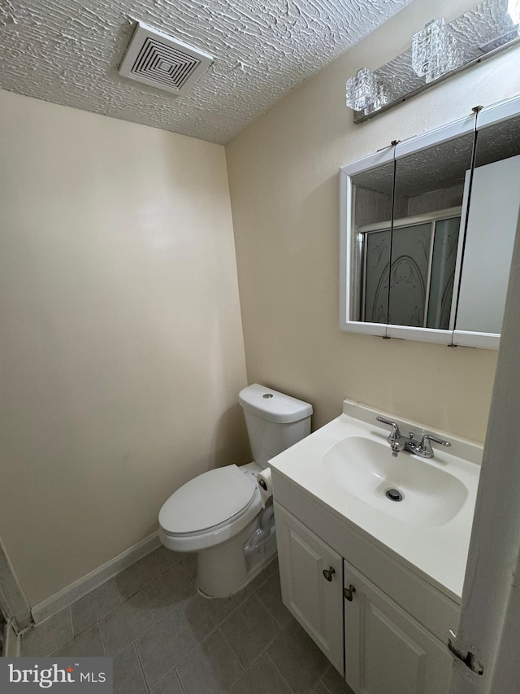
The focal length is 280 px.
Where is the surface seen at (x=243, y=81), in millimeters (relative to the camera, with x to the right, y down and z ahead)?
(-62, -985, 1044)

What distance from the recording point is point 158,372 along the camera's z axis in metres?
1.47

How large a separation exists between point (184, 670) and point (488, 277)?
1756mm

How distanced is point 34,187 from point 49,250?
0.74 feet

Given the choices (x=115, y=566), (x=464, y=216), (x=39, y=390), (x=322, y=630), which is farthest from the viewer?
(x=115, y=566)

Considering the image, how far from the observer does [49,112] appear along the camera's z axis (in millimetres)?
1062

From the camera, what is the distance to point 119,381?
1.36 m

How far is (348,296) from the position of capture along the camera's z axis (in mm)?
1104

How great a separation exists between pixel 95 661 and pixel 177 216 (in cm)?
194

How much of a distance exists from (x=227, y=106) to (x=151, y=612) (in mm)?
2273

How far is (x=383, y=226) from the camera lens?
979mm

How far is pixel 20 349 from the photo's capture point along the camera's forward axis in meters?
1.11

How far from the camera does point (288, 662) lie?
109 centimetres

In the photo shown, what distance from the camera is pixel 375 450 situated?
3.45 feet

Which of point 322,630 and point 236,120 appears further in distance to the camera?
point 236,120

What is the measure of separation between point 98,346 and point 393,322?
125 centimetres

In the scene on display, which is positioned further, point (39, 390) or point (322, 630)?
point (39, 390)

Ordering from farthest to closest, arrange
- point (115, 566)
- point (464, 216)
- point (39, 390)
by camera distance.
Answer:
1. point (115, 566)
2. point (39, 390)
3. point (464, 216)

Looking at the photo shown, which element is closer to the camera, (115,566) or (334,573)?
(334,573)

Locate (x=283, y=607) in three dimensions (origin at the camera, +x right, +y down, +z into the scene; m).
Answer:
(0.11, 1.19, 1.29)

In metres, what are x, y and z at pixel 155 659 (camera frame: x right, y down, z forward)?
(-0.42, 1.26, 1.14)

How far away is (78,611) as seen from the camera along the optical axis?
4.39 ft

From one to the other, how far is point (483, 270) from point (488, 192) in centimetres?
21
